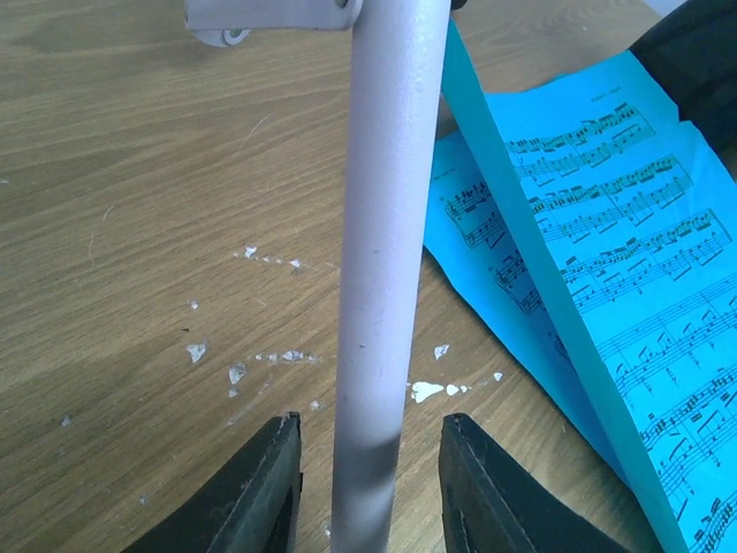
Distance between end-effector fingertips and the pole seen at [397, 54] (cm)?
7.4

